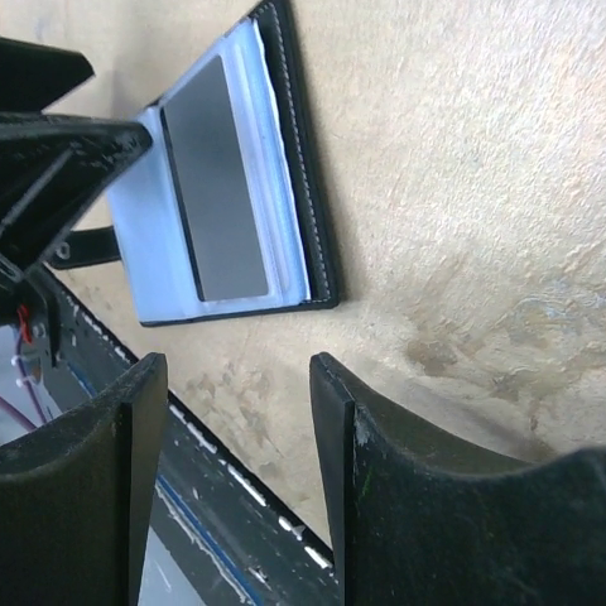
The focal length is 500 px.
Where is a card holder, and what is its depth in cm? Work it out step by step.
Pixel: (221, 224)
Endpoints: (192, 67), (236, 314)
Span in the image = √((236 − 192)² + (314 − 67)²) = 251 px
Real span ≈ 9.6 cm
Depth = focal length × real span / span in the image = 500 × 9.6 / 251 = 19.1 cm
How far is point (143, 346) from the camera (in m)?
0.304
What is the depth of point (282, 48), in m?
0.155
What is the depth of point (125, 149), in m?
0.206
